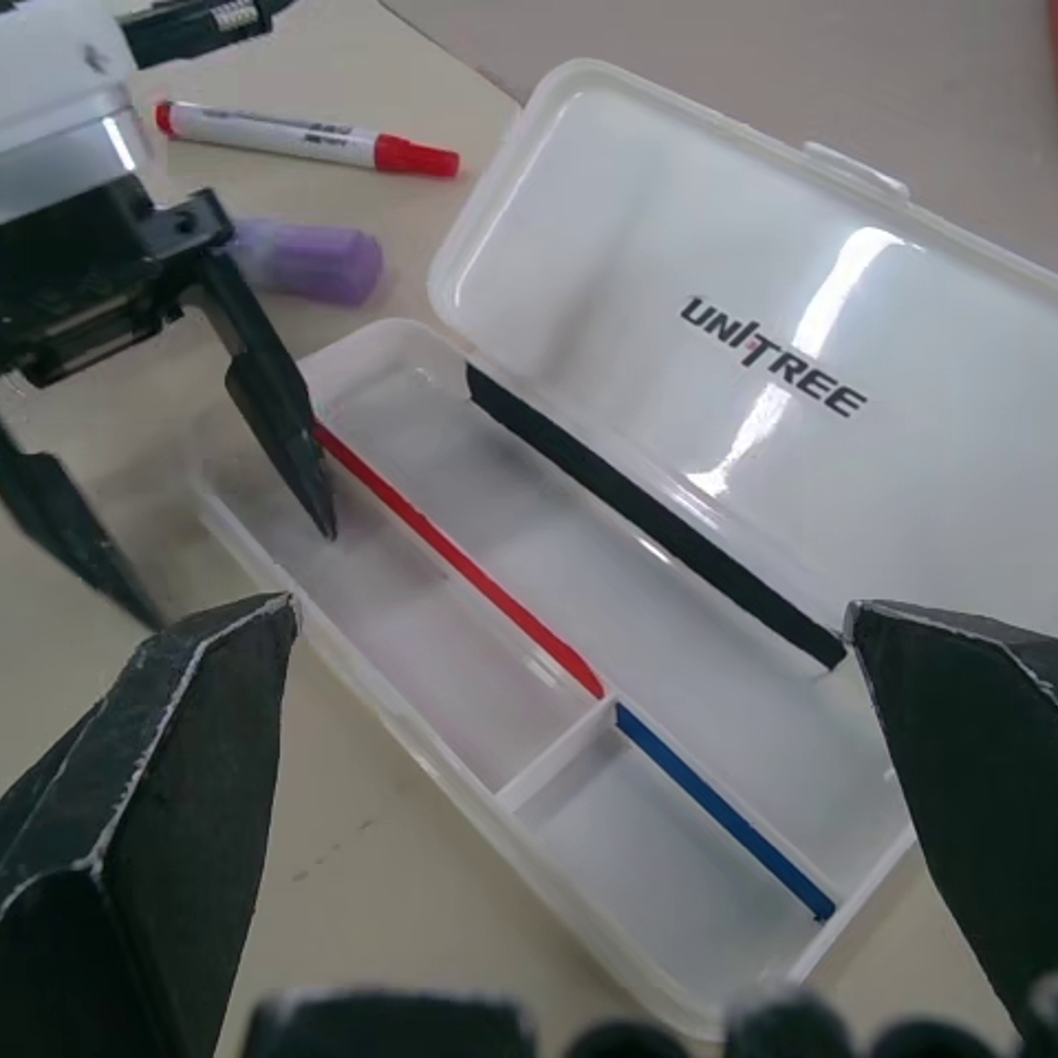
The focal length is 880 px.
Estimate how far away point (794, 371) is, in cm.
21.7
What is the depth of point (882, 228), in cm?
20.7
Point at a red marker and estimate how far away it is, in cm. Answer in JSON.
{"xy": [303, 139], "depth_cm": 34.6}
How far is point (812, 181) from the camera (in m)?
0.216
